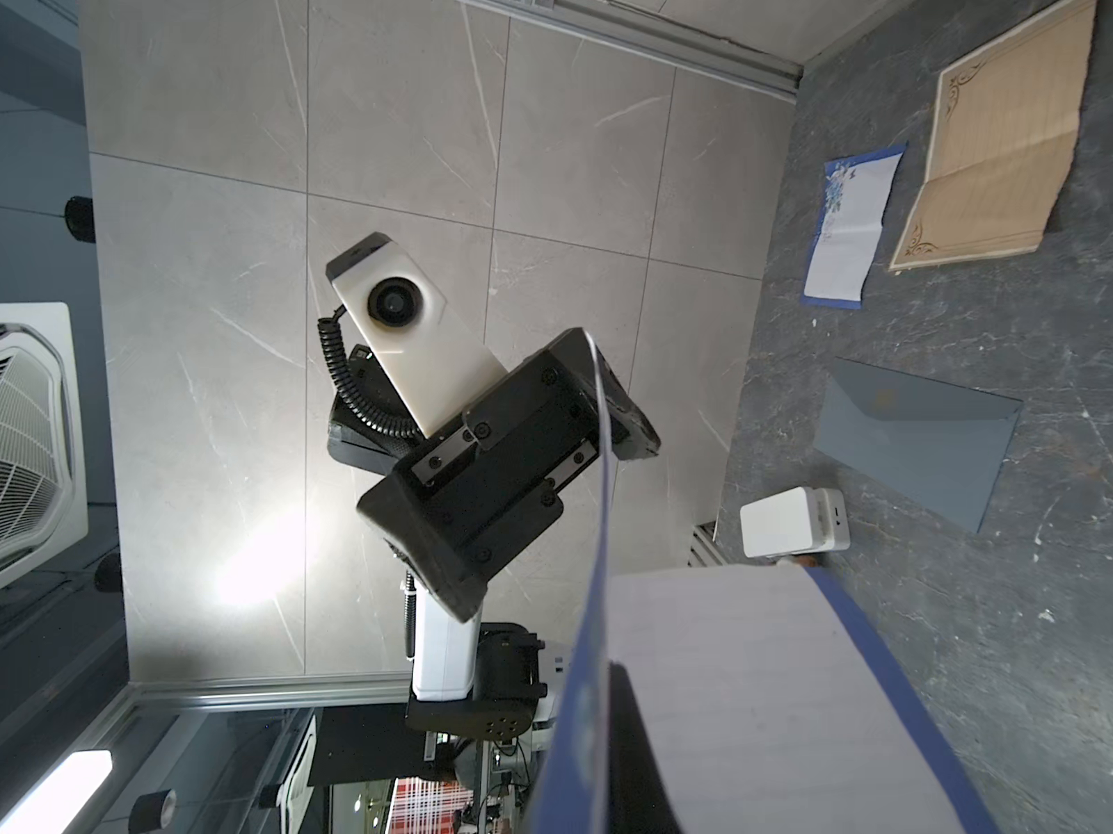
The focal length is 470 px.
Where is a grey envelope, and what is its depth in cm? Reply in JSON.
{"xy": [921, 432], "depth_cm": 45.3}
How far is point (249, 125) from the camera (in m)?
0.61
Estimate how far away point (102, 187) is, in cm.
58.4
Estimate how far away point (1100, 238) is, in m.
0.33
